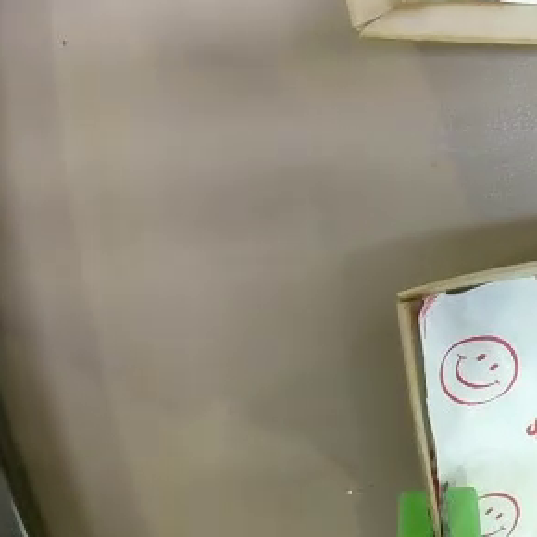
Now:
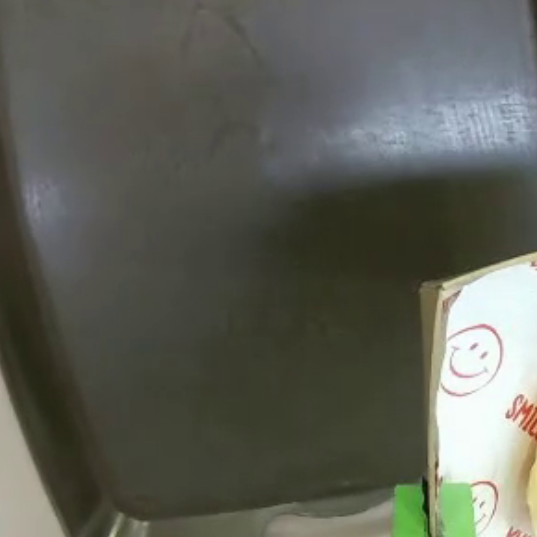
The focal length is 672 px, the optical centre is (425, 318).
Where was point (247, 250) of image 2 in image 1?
out of view
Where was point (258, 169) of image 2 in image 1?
out of view
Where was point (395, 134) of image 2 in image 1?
out of view
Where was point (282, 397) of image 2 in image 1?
out of view
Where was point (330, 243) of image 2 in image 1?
out of view
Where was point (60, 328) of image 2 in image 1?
out of view
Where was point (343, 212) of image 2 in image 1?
out of view
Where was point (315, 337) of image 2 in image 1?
out of view
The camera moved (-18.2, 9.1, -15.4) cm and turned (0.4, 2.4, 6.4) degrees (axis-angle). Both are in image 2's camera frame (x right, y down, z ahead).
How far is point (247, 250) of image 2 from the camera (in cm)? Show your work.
Same point in image 1: out of view, so can't triangulate
Estimated depth: about 29.2 cm
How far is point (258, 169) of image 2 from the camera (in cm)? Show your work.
Same point in image 1: out of view, so can't triangulate
Estimated depth: about 28.1 cm
